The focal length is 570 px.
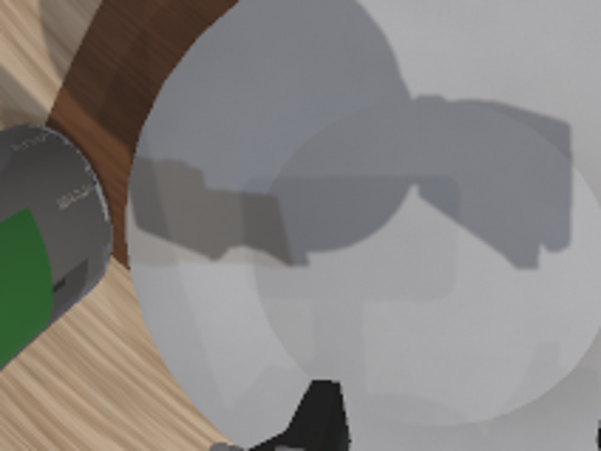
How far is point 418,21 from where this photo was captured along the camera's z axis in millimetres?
151

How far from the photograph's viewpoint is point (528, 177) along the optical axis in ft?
0.535

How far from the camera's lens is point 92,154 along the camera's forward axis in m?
0.211

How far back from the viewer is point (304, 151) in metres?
0.182

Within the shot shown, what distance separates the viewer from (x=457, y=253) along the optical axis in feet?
0.586

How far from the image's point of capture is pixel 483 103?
0.523 ft

